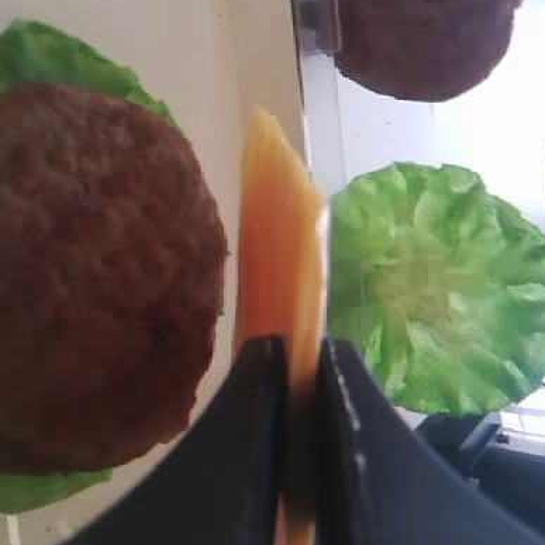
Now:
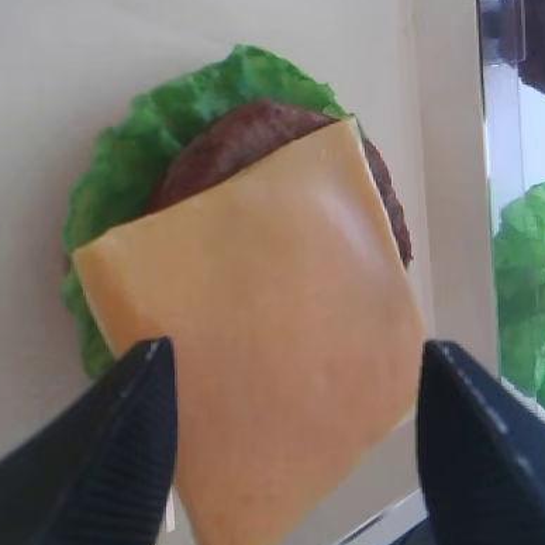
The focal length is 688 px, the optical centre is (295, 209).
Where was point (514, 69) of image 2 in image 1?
[331, 60]
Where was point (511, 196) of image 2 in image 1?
[335, 188]
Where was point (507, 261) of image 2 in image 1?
[335, 253]
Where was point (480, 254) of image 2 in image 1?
hidden
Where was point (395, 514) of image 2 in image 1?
hidden
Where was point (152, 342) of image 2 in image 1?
on the gripper
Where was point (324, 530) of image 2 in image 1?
out of view
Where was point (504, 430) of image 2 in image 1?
on the gripper
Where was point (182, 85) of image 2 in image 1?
out of view
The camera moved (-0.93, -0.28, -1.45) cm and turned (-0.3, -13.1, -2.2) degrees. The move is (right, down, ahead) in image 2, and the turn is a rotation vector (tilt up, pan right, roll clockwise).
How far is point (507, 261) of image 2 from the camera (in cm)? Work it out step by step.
In image 1: (335, 253)
Lens distortion: small
Without the rotation = (335, 253) rotated by (0.3, 13.1, 2.2) degrees = (496, 256)
Parallax in x = 496 - 507 = -11 px
Pixels from centre = 496 - 295 = 201 px
Depth = (focal length * move right - pixels from centre * move ahead) / parallax = (688 * (-0.93) - 201 * (-1.45)) / (-11) = (-639.84 - (-291.45)) / (-11) = -348.39 / (-11) = 31.7 cm
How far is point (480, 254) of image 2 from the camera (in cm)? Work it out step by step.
In image 1: hidden, so can't triangulate
Estimated depth ≈ 28.3 cm
